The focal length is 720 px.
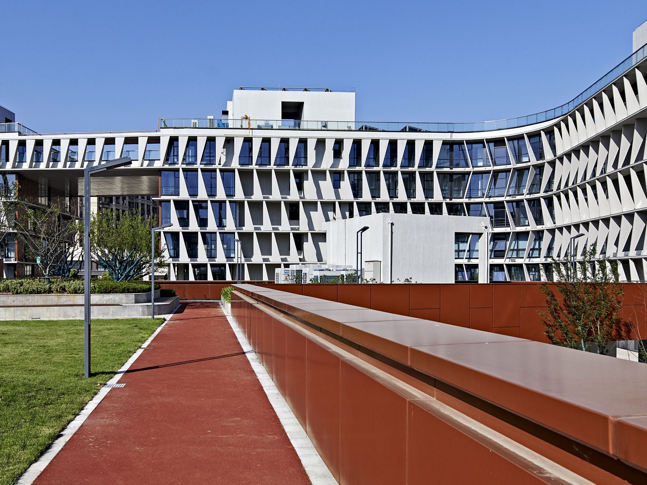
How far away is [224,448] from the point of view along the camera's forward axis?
8651mm

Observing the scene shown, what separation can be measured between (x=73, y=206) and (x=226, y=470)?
63.6 m

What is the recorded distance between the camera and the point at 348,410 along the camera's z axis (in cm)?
622

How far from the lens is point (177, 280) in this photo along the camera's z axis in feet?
209

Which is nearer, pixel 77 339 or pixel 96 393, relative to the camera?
pixel 96 393

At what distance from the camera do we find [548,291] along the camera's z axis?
24.1 m

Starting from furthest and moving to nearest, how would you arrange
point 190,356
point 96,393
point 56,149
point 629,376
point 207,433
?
point 56,149 > point 190,356 > point 96,393 > point 207,433 > point 629,376

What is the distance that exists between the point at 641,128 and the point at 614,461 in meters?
49.5

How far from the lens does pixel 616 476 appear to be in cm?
243

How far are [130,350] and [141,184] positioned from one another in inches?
1994

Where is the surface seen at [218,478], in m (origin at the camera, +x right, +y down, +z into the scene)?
(-1.10, 2.44, 7.47)

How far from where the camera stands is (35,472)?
292 inches

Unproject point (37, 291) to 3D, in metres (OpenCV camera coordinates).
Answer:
(-14.76, 2.53, 36.01)

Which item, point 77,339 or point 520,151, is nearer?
point 77,339

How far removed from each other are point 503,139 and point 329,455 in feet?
204

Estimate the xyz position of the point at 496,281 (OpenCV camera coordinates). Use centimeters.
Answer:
(1387, 314, 6037)

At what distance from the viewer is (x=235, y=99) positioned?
244 ft

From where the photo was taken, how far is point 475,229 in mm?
42085

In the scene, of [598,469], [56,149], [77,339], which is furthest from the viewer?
[56,149]

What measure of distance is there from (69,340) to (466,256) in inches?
1724

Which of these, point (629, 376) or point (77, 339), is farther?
point (77, 339)

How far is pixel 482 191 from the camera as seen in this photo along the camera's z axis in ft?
218

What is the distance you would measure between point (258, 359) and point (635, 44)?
5395cm
